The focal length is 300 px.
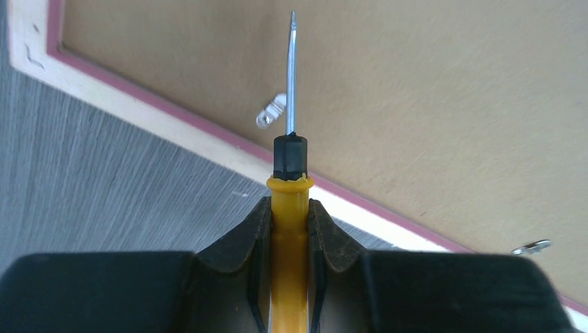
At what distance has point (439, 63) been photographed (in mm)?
139

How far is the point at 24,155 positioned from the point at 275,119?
171 millimetres

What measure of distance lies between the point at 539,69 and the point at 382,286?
0.159 meters

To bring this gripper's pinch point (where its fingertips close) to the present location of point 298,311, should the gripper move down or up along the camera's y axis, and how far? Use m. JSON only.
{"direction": "down", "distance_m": 0.037}

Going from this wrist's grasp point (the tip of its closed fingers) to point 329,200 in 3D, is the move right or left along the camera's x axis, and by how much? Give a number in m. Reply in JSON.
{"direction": "right", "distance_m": 0.025}

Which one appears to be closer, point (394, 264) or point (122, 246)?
point (394, 264)

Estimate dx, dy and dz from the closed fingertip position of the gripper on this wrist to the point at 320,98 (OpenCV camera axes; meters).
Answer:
(0.016, -0.054, 0.003)

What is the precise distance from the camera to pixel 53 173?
0.203 metres

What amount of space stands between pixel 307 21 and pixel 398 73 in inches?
1.95

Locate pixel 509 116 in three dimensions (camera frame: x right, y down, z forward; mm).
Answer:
(111, -27, 152)

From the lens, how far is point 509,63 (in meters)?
0.137

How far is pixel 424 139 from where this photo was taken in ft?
0.540

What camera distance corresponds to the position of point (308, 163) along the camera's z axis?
7.16 inches

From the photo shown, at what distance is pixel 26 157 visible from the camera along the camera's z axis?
0.196 meters

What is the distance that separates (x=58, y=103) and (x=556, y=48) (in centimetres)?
25.6

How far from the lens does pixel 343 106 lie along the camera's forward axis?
0.155 metres

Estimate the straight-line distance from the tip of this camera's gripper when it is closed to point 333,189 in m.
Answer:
0.049

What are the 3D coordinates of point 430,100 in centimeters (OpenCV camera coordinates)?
(6.9, -3.4, 15.0)

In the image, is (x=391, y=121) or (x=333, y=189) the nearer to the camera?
(x=391, y=121)

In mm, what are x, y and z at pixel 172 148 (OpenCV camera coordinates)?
(-75, -13, 184)

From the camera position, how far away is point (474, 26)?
12.8 cm

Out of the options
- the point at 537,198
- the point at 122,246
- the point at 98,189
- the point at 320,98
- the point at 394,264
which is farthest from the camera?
the point at 122,246

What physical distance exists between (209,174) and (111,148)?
0.063 meters

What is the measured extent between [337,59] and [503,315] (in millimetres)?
129

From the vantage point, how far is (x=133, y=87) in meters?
0.157

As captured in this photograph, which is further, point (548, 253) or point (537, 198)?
point (548, 253)

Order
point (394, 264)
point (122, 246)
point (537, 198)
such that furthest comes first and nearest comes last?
point (122, 246) > point (537, 198) > point (394, 264)
